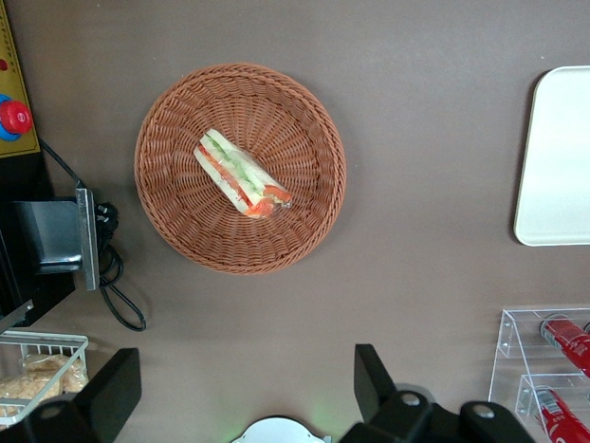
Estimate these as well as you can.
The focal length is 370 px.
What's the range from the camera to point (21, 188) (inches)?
about 20.6 inches
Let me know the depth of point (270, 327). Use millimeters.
about 643 millimeters
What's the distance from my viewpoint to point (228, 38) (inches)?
about 20.2 inches
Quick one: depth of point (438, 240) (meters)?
about 0.591 meters
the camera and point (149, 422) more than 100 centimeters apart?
nope
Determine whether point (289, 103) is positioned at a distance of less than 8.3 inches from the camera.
nope
